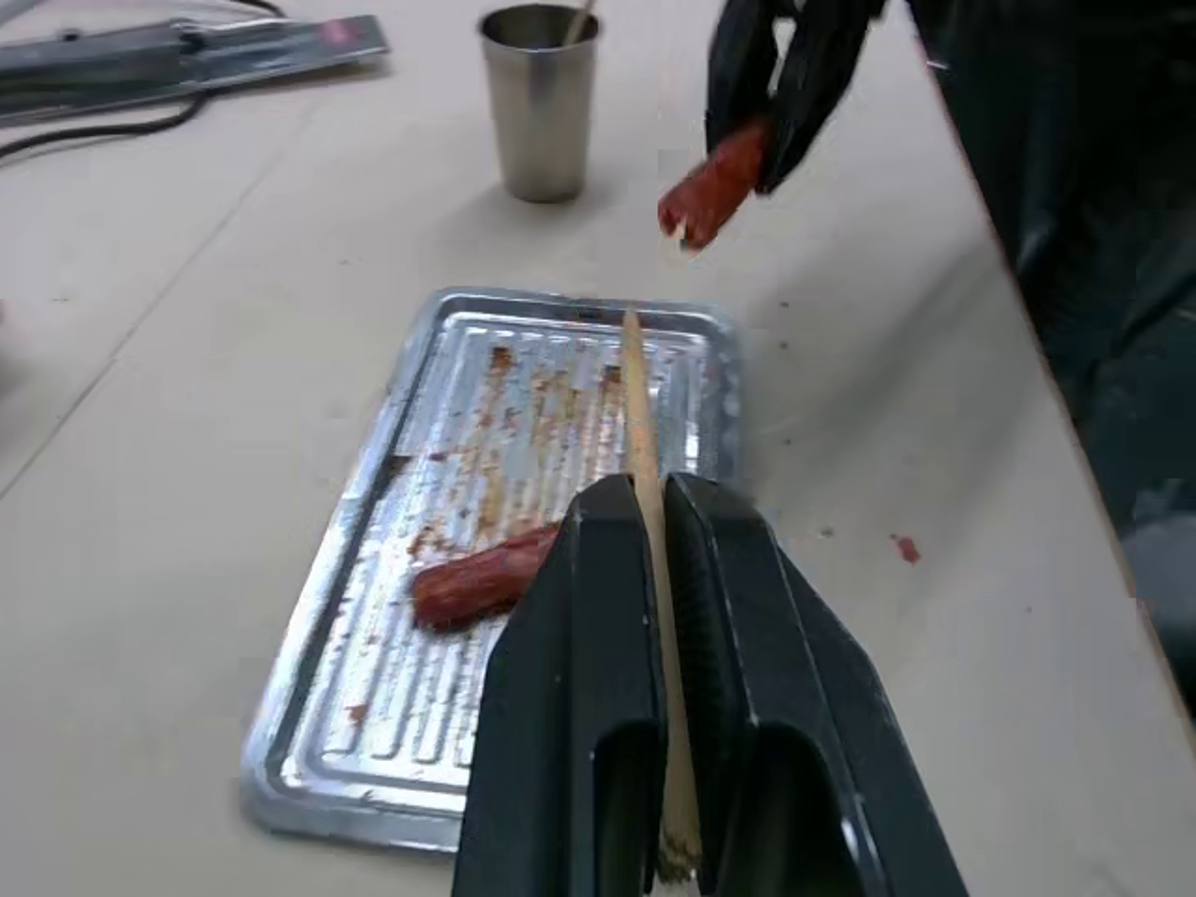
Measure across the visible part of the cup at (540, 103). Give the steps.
Physical size ≈ 5.3 cm
Opposite edges: (490, 106), (591, 100)
Apparent size = √((591 - 490)² + (106 - 100)²) = 101 px
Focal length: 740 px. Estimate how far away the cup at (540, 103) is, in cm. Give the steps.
Depth = focal length × physical size / apparent size = 740 × 5.3 / 101 = 38.8 cm
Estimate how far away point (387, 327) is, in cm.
33.7
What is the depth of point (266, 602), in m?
0.243
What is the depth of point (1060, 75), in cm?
83.8
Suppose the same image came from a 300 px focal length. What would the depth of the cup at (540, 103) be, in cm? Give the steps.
Depth = focal length × physical size / apparent size = 300 × 5.3 / 101 = 15.7 cm
